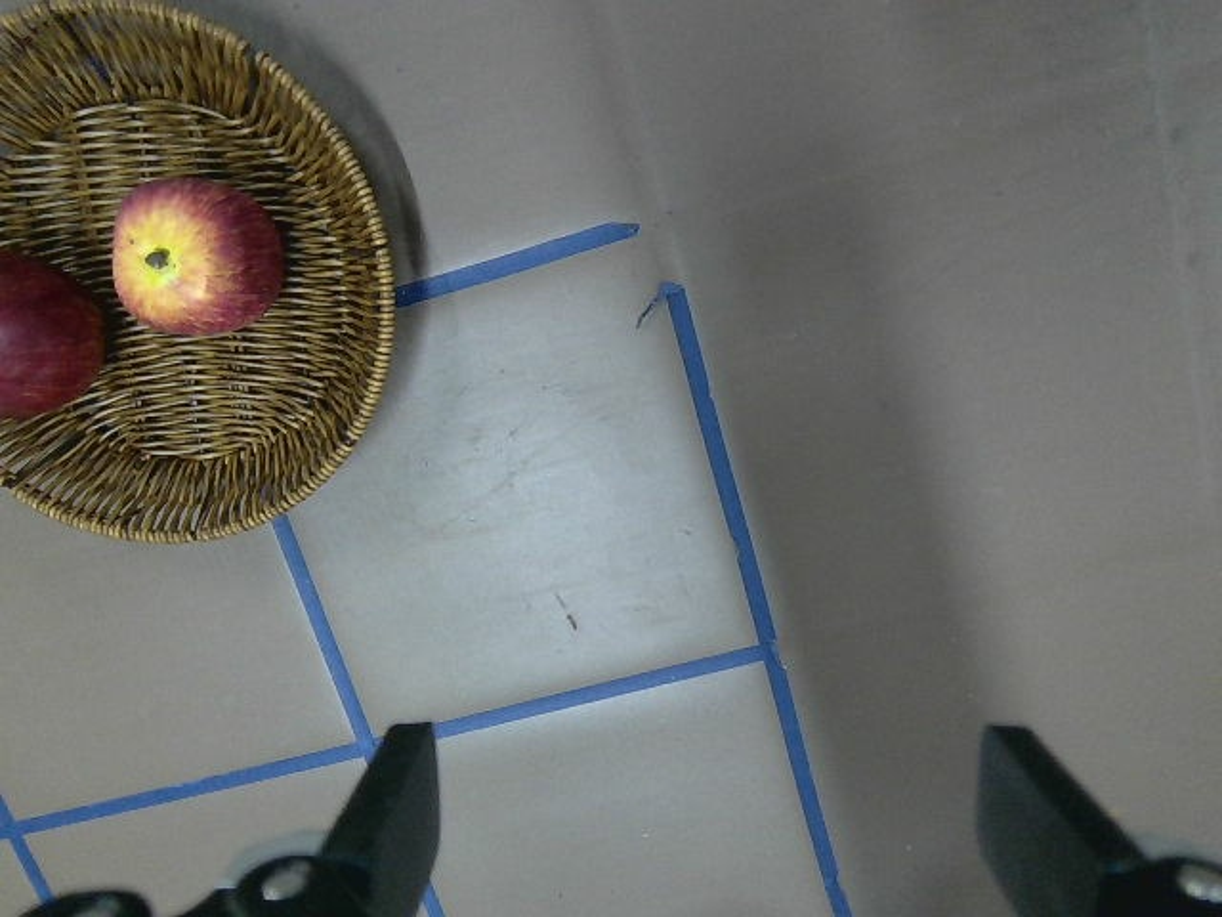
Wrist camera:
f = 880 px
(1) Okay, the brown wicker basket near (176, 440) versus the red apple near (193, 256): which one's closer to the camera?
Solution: red apple
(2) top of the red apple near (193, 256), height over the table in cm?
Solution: 6.9
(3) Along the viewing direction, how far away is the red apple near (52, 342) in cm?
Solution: 40.4
